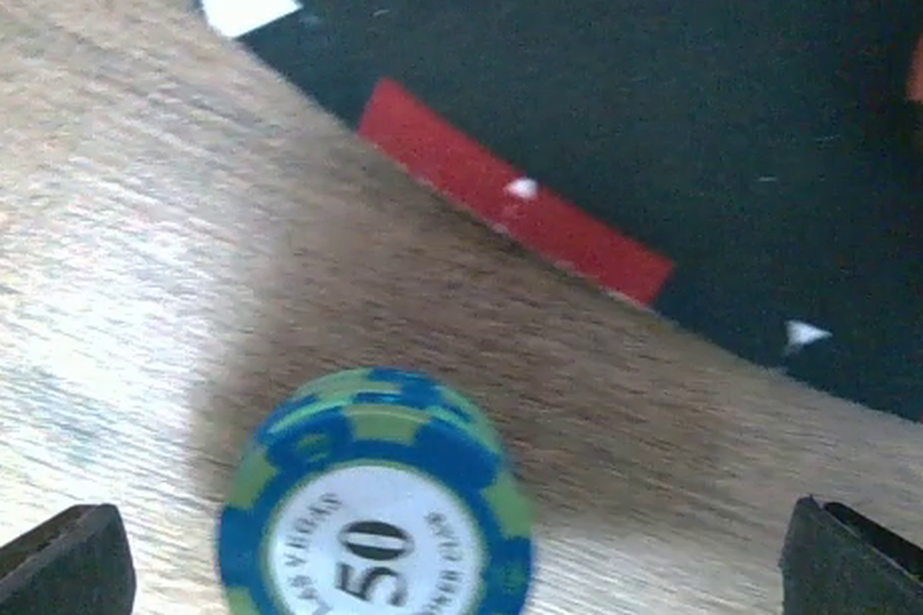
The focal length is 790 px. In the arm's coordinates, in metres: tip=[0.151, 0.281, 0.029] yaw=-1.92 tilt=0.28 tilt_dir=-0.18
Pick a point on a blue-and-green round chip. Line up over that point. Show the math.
Blue-and-green round chip: at (377, 521)
Where the gripper would land: (455, 552)
Offset right in the image ≈ -0.009 m
Offset up in the image ≈ 0.004 m
Image right, in the arm's axes = (cos(yaw), sin(yaw)) = (cos(-1.92), sin(-1.92)) = (-0.342, -0.940)
Image up, in the arm's axes = (-sin(yaw), cos(yaw)) = (0.940, -0.342)
Move = offset right × image right + offset up × image up = -0.009 × (-0.342, -0.940) + 0.004 × (0.940, -0.342) = (0.007, 0.007) m
New position = tip + move = (0.151, 0.281) + (0.007, 0.007) = (0.158, 0.288) m
Length of the move = √(0.007² + 0.007²) = 0.010 m
Lined up before moving (within 0.02 m)? 0.010 < 0.02, so yes
